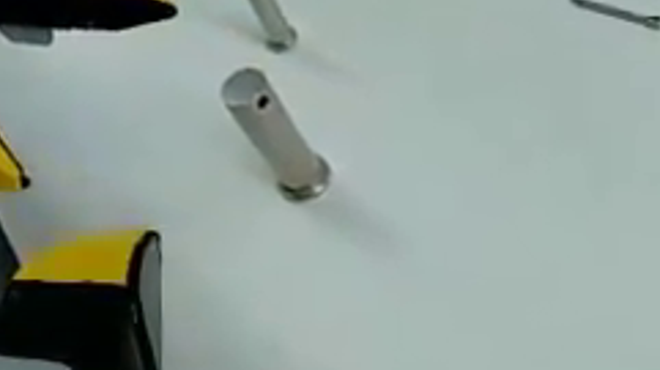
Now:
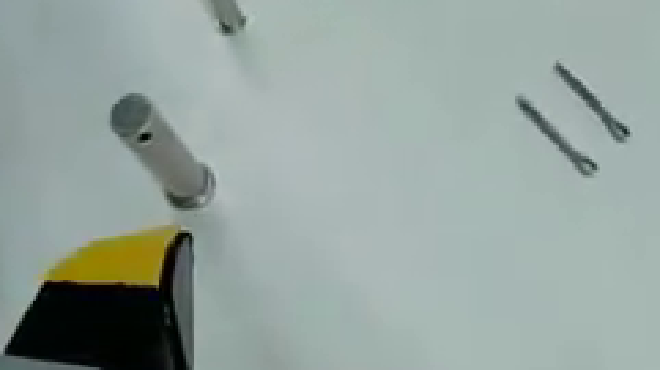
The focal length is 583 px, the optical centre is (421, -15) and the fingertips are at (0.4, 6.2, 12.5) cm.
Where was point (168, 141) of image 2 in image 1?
[281, 117]
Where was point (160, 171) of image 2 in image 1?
[273, 158]
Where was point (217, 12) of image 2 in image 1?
[267, 31]
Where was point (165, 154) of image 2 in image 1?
[280, 134]
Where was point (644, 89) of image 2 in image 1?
out of view
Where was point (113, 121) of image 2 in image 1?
[226, 96]
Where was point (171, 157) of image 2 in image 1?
[285, 138]
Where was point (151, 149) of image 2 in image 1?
[268, 121]
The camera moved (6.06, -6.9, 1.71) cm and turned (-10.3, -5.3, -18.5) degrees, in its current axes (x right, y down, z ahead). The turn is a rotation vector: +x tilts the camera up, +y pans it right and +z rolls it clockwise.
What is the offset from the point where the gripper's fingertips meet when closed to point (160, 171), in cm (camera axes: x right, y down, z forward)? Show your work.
Match in image 1: (273, 158)
Lens distortion: too large to triangulate
Depth: about 21.5 cm
Right of the camera: about -10.8 cm
Down from the camera: about 7.7 cm
From the fingertips = (right, down, depth) - fingertips = (-10.8, 7.7, 21.5) - (0.4, 6.2, 12.5) = (-11.2, 1.5, 9.0) cm
Is that point where the fingertips would close? no
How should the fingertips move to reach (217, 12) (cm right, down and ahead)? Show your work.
Match in image 1: (267, 31)
Lens distortion: small
Without the rotation = (267, 31) rotated by (10.3, 5.3, 18.5) degrees = (332, -114)
Disparity in y = -114 - 12 = -126 px
Pixels from centre = -114 - (-15) = -99 px
Depth = (focal length * move down - pixels from centre * move ahead) / disparity = (583 * (-6.9) - (-99) * 1.71) / (-126) = (-4022.7 - (-169.29)) / (-126) = -3853.41 / (-126) = 30.6 cm
Right of the camera: about -11.2 cm
Down from the camera: about 1.5 cm
From the fingertips = (right, down, depth) - fingertips = (-11.2, 1.5, 30.6) - (0.4, 6.2, 12.5) = (-11.6, -4.7, 18.1) cm
Is that point where the fingertips would close? no
